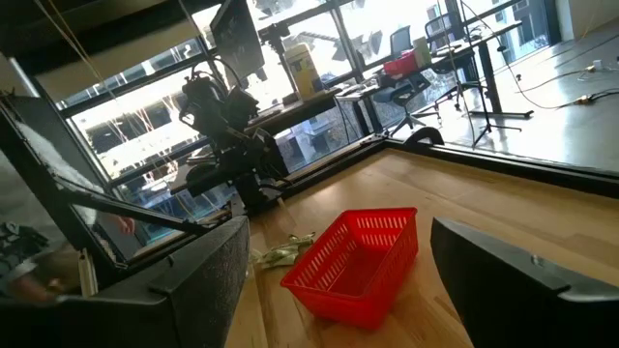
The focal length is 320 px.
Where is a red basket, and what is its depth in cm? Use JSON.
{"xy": [344, 279], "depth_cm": 39.3}
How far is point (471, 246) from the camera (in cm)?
8.3
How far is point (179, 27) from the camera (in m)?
2.683
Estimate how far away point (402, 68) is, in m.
2.476
